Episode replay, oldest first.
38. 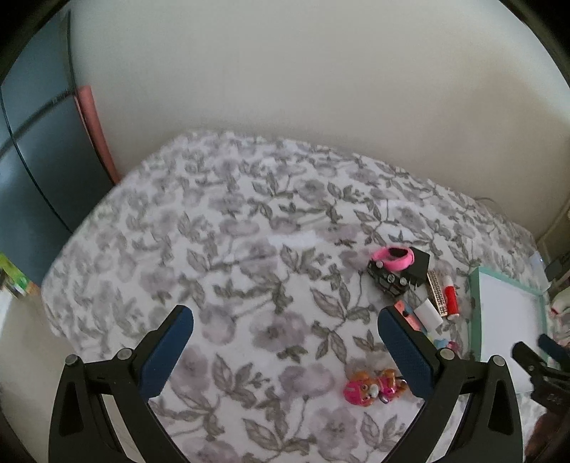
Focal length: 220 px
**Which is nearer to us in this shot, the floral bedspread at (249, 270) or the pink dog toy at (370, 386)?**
The pink dog toy.

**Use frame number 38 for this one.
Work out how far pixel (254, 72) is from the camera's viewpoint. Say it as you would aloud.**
Four hundred sixty-two millimetres.

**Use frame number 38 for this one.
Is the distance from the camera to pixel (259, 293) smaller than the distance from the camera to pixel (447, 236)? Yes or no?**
Yes.

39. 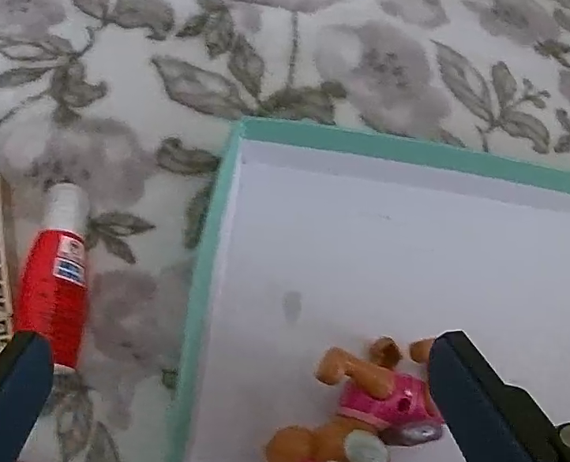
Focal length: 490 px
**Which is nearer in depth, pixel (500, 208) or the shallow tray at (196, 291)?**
The shallow tray at (196, 291).

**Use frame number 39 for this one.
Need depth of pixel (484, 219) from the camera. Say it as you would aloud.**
Two hundred twelve millimetres.

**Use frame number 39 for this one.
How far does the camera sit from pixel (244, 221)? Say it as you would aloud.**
One hundred ninety-eight millimetres.

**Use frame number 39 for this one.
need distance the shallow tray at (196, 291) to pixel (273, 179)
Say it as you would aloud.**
Sixty-nine millimetres.

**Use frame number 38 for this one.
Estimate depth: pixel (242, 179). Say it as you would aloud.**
Four hundred fifty-six millimetres.

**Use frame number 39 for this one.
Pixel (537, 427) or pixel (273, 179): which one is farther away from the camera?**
Pixel (273, 179).

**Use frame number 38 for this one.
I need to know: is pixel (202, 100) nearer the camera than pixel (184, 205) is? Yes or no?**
No.

